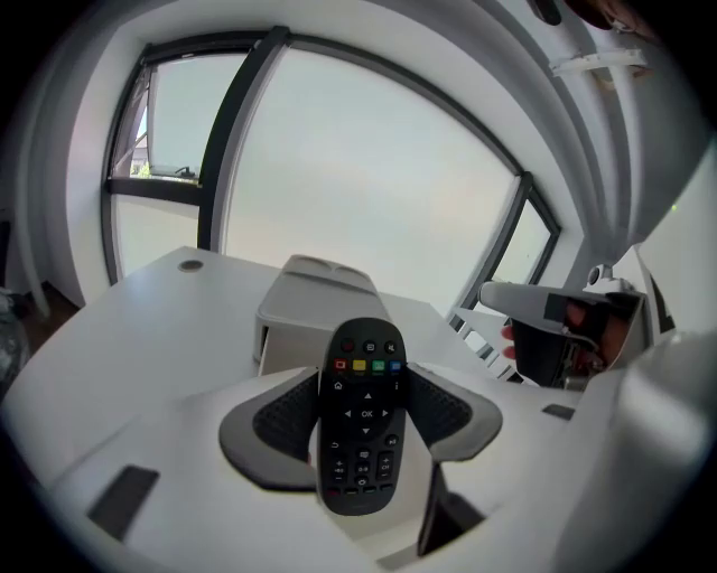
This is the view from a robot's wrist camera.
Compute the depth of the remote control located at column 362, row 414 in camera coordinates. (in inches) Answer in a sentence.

From the viewpoint of this photo, the remote control located at column 362, row 414 is 3.6 inches away.

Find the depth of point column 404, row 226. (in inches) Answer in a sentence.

Point column 404, row 226 lies at roughly 33.2 inches from the camera.

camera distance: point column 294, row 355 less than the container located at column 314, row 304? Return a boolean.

True

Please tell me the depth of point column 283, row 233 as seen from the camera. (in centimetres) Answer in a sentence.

The depth of point column 283, row 233 is 74.0 centimetres.

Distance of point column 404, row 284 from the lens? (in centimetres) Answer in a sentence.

The camera is separated from point column 404, row 284 by 101.4 centimetres.

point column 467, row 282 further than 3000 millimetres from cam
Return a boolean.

False

